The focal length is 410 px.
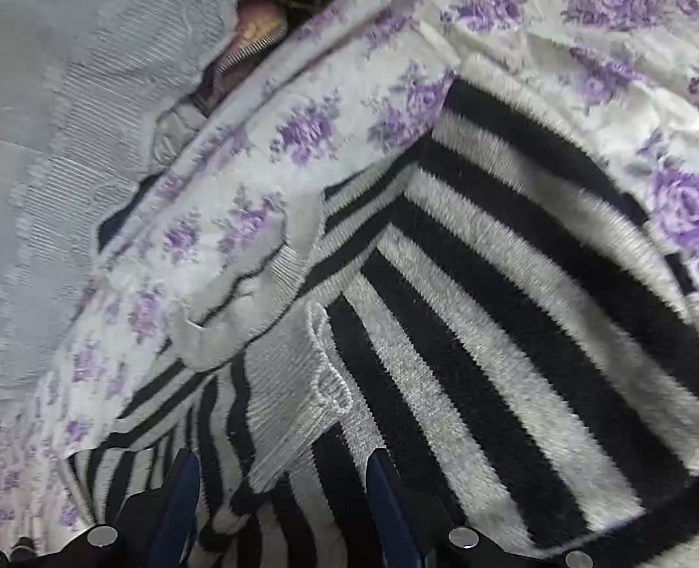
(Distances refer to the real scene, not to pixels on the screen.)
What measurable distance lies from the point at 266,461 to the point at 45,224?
613mm

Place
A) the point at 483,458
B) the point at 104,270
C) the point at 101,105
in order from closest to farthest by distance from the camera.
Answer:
the point at 483,458 < the point at 101,105 < the point at 104,270

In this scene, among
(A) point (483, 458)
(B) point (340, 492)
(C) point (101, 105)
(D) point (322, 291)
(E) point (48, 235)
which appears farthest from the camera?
(E) point (48, 235)

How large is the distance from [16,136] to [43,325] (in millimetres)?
418

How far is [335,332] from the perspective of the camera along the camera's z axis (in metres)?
0.18

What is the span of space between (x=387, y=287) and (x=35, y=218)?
0.63 m

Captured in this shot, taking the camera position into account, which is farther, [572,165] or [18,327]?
[18,327]

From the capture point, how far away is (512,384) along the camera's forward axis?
11.6cm

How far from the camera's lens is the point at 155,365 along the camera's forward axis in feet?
1.02

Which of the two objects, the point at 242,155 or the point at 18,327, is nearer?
the point at 242,155

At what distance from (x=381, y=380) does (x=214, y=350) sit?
0.15 meters

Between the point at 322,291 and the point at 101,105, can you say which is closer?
the point at 322,291

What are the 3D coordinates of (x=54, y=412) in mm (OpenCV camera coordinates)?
(-435, 176, 470)

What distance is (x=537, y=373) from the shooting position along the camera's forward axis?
11.2cm

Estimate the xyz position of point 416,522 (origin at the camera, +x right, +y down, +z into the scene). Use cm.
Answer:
(1.6, 5.0, 7.8)

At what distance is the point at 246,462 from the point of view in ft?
0.55

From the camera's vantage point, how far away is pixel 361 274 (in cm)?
18.9

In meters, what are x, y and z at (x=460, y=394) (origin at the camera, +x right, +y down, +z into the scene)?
(0.037, 0.034, 0.126)

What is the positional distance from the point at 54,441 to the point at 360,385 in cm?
52.8

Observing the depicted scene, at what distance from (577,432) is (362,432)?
7.8 cm

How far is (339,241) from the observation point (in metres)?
0.22

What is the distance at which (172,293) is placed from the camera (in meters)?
0.36

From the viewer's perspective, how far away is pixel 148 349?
0.36 metres
